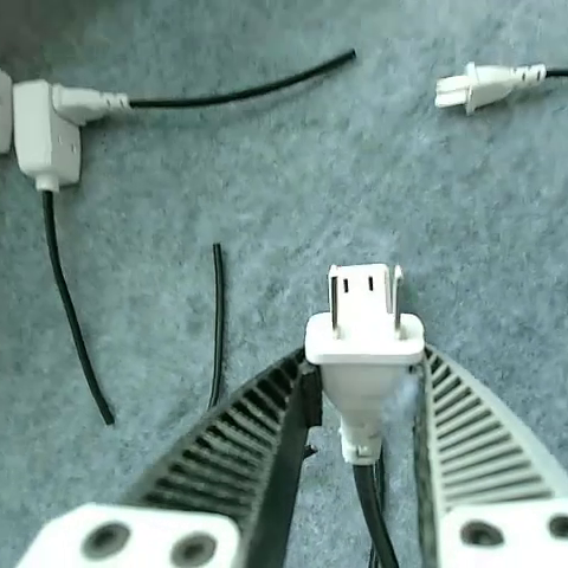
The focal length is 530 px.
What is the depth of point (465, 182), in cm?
26.8
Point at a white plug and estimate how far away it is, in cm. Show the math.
Pixel: (485, 83)
Opposite edges: (481, 66), (496, 100)
Size in pixels = sqrt((496 - 481)**2 + (100 - 66)**2) = 37 px
Physical size ~ 1.9 cm
Distance = focal length * physical size / size in pixels = 530 * 1.9 / 37 = 27.2 cm
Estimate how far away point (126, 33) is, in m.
0.316
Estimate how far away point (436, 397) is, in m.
0.110
